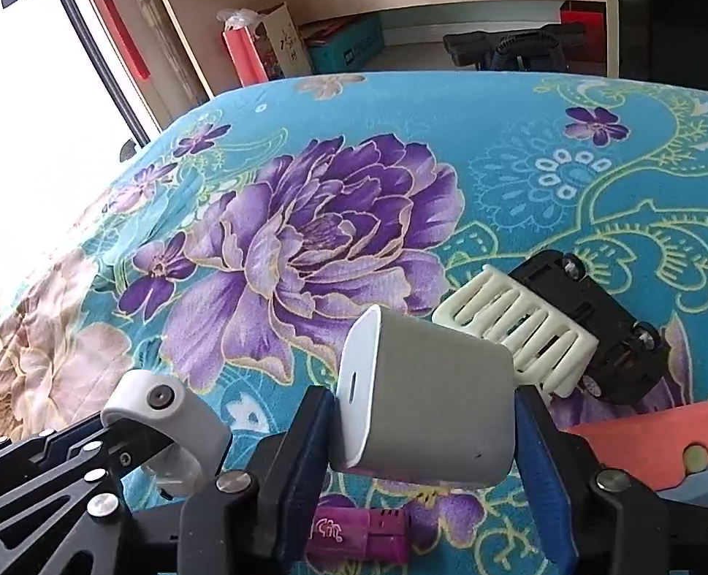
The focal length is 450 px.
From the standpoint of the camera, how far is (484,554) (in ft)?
0.43

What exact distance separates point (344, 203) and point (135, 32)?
4.503 feet

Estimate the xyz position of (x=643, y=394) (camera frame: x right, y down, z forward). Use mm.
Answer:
(102, 39, 133)

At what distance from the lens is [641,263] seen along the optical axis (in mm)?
181

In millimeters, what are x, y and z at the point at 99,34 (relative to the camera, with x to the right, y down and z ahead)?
(-877, -812, 1133)

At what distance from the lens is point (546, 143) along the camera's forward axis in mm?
250

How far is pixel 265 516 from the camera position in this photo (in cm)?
7.4

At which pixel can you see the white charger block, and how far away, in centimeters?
(431, 408), 10.4 centimeters

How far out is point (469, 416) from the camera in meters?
0.10

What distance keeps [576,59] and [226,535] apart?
1358mm

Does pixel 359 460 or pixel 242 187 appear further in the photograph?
pixel 242 187

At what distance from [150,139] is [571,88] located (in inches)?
60.84

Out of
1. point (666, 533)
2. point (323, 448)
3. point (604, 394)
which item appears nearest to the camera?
point (666, 533)

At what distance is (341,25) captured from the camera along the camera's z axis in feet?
4.60

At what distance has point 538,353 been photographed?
133mm

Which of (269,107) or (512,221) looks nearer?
(512,221)

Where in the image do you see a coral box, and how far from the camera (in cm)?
(668,448), 11.5 cm

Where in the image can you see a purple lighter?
(362, 536)

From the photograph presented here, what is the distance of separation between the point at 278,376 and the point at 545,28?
49.19 inches

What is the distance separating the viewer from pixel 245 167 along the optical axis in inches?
13.92
